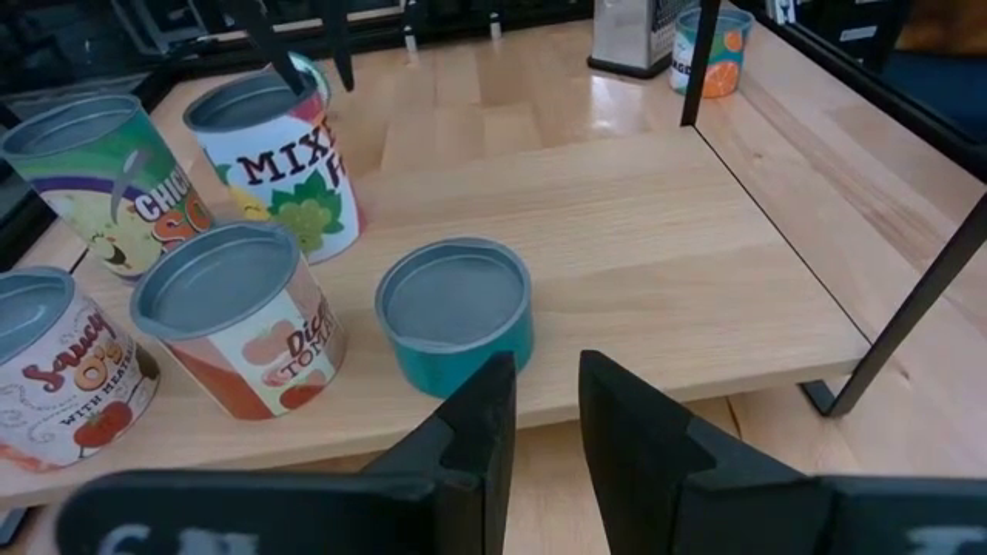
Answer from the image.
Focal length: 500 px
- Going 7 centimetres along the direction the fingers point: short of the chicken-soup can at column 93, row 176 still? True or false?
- true
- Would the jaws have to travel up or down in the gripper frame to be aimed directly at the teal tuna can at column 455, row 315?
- down
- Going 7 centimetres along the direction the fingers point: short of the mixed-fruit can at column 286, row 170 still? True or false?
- true
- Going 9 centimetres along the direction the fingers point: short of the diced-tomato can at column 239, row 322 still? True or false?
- false
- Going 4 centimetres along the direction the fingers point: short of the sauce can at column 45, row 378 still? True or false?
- true
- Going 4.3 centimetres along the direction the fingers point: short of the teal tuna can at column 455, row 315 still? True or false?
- true
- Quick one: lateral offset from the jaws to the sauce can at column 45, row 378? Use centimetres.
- 17.7 centimetres left
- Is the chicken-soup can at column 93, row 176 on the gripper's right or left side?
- left
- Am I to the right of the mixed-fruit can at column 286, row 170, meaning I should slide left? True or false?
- true
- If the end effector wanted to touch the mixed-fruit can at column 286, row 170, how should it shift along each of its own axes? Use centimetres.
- 11.3 centimetres left, 2.5 centimetres up, 14.8 centimetres forward
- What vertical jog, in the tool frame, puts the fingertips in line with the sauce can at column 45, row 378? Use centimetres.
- 4.0 centimetres down
